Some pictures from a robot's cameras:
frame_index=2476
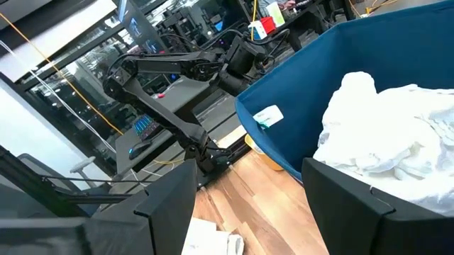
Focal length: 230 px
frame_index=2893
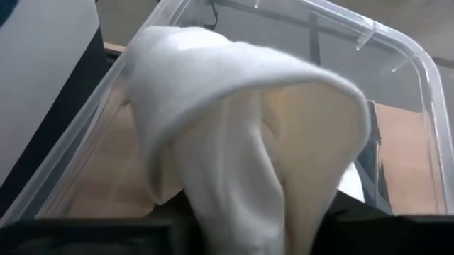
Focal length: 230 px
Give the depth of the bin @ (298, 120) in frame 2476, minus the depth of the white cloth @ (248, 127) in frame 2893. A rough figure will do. 0.39 metres
